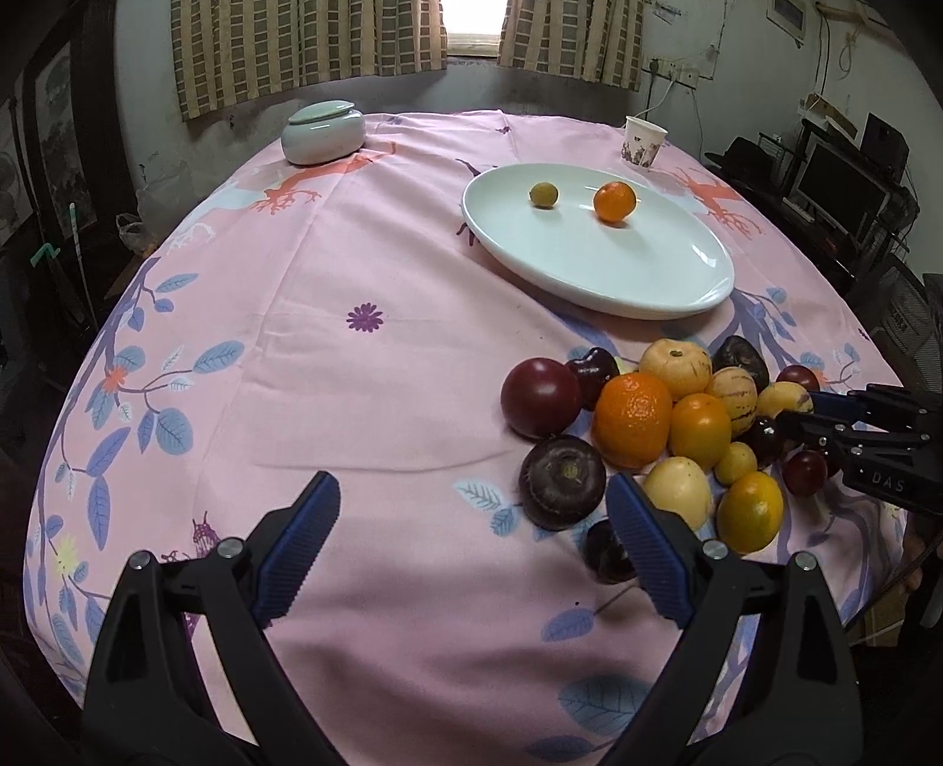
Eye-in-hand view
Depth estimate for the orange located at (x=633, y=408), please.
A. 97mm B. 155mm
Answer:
B
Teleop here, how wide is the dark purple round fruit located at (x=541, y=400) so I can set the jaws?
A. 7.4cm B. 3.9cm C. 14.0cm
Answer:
B
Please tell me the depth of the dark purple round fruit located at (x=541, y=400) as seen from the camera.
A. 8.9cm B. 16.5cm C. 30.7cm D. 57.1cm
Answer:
B
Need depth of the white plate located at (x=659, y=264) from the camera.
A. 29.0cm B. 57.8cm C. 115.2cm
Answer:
A
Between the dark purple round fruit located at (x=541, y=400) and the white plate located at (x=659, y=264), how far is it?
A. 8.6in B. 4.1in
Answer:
A
